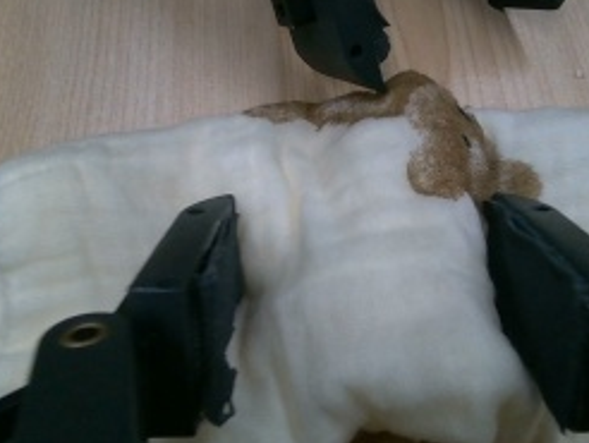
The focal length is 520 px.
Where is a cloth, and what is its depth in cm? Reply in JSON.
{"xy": [369, 348], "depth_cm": 7.0}
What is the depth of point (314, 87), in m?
0.131
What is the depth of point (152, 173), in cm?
9.6
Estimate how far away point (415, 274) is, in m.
0.075
